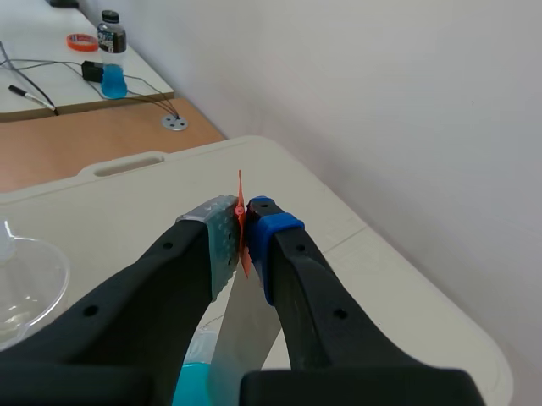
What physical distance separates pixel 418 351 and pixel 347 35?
1.725 ft

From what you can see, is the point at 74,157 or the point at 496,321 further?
the point at 74,157

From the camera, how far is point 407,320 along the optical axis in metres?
0.429

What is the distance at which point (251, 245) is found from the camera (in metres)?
0.119

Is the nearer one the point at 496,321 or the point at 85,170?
the point at 85,170

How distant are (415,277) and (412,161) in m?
0.218

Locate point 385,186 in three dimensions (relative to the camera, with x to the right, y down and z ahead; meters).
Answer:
(0.215, -0.029, 0.651)

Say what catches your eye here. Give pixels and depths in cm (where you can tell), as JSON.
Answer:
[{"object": "orange handle", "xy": [242, 227], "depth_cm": 12.6}, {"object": "orange ring", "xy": [82, 41]}, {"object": "blue liquid", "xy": [191, 381], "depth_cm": 28.4}, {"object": "bottle", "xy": [112, 55], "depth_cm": 86.2}]

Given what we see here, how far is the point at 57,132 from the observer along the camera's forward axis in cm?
79.2

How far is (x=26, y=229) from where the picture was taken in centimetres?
37.2

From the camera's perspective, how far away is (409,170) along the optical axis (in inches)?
23.80

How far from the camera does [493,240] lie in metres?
0.540

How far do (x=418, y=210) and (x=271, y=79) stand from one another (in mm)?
434

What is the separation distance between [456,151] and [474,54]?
5.77 inches

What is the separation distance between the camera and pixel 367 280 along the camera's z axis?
0.456 meters

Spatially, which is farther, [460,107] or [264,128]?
[264,128]

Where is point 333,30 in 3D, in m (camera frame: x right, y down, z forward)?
(0.107, -0.319, 0.616)

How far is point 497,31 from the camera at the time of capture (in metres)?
0.447
